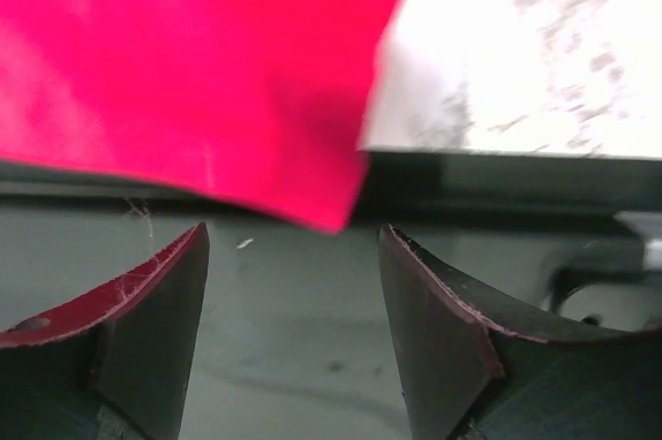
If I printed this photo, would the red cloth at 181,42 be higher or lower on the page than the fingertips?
higher
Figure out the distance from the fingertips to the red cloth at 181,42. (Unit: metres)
0.070 meters
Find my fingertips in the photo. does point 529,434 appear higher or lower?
lower
